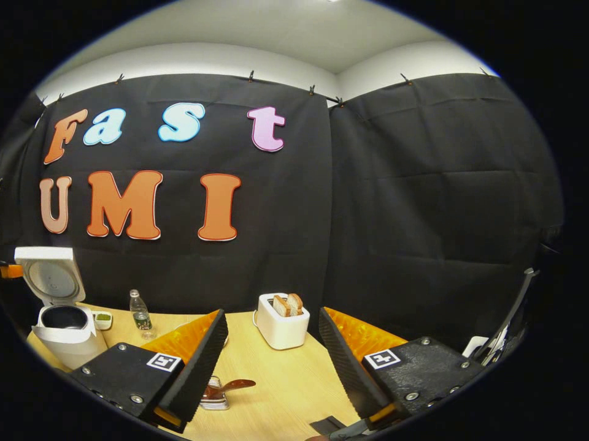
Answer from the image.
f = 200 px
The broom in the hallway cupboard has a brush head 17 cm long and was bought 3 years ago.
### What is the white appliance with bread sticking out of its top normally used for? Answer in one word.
Toasting

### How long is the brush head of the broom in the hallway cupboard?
The broom's brush head is 17 cm long.

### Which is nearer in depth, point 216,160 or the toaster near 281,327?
The toaster near 281,327, by the look of it.

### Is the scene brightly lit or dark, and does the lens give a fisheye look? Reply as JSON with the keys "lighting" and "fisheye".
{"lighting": "bright", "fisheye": true}

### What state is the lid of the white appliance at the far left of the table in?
Open, tilted up

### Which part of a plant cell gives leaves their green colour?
The chloroplasts

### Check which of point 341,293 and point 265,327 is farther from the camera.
Point 341,293 lies farther out.

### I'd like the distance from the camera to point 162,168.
Looks like 62.5 centimeters.

